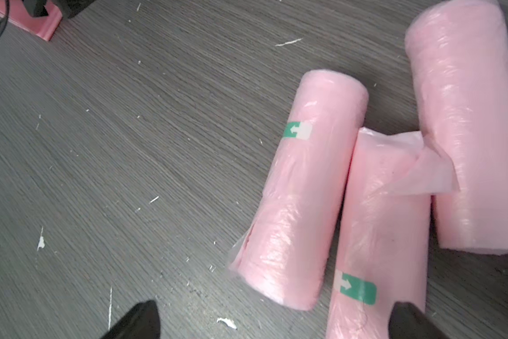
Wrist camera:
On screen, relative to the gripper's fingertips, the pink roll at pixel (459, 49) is higher.
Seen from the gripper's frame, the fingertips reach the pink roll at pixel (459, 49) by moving 10.3 centimetres to the right, 5.8 centimetres up and 11.6 centimetres forward.
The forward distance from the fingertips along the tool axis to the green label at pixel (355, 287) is 4.7 centimetres.
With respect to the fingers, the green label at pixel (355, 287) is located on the right.
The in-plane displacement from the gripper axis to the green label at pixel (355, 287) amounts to 3.9 centimetres to the right and 4.4 centimetres down.
